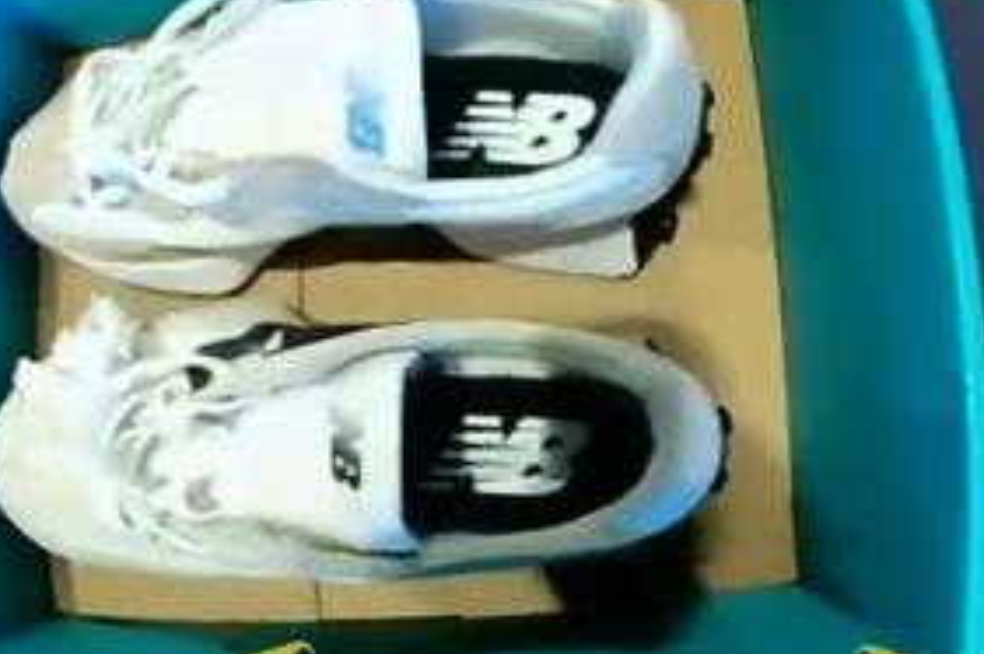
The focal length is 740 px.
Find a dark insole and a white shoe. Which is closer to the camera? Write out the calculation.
Dark insole: at (513, 456), depth ≈ 25.5 cm
White shoe: at (239, 438), depth ≈ 20.3 cm
Compare the depths: 20.3 < 25.5
Closer to the camera: white shoe
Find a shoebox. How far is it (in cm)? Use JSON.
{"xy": [814, 285], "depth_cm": 28.1}
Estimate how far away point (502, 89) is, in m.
0.265
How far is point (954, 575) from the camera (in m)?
0.189
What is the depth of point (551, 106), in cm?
26.6
